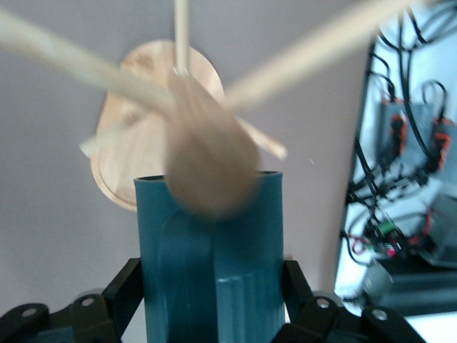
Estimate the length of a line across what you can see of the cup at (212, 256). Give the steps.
Real span ~ 6.7 cm
Edges: (140, 258), (282, 256)
Span in the image = sqrt((282 - 140)**2 + (258 - 256)**2) = 142 px
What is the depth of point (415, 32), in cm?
36.8
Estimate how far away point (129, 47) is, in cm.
30.3
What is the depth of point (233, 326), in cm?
11.8
